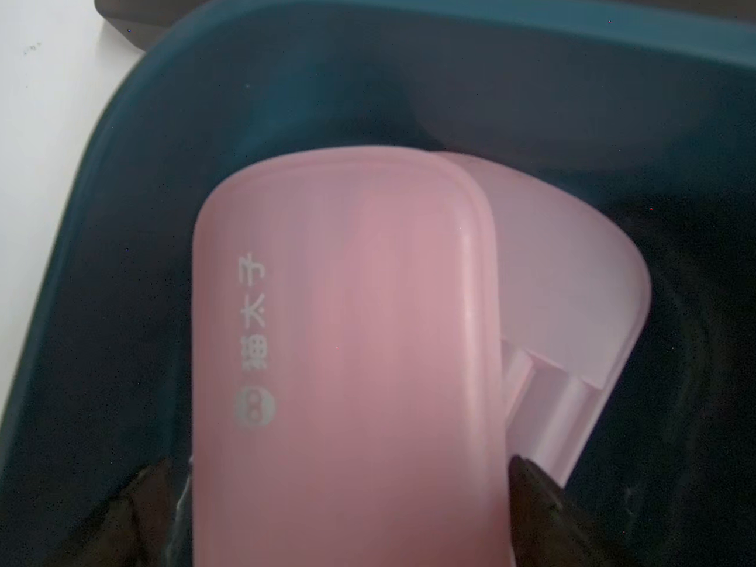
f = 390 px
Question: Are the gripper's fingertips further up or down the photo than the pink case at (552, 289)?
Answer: down

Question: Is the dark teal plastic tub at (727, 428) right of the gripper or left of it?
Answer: right

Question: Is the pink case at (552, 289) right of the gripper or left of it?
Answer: right

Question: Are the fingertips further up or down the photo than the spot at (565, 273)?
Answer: down

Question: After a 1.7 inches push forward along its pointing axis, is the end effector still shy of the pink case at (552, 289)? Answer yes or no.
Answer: no

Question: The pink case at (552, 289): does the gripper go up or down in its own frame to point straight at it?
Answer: up

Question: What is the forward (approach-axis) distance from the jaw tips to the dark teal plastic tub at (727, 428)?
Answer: approximately 0.6 centimetres

